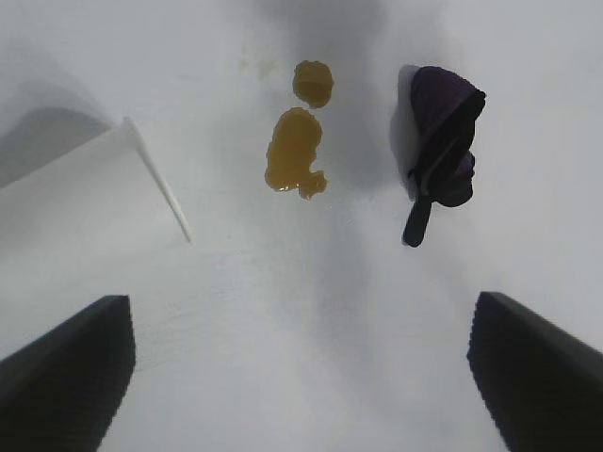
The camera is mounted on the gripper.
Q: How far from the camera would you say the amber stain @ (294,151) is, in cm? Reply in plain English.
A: The amber stain @ (294,151) sits 30.0 cm from the camera.
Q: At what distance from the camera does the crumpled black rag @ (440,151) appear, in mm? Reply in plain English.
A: The crumpled black rag @ (440,151) appears at a camera distance of 319 mm.
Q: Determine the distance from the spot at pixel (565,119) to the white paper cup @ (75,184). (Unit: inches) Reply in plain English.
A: A straight line from the spot at pixel (565,119) to the white paper cup @ (75,184) would be 15.3 in long.
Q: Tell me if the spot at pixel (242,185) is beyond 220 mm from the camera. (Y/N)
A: Y
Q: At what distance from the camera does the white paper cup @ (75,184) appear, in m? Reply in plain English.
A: Along the camera's viewing axis, the white paper cup @ (75,184) is 0.242 m out.
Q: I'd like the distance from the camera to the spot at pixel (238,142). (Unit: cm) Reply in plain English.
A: The estimated depth of the spot at pixel (238,142) from the camera is 28.2 cm.
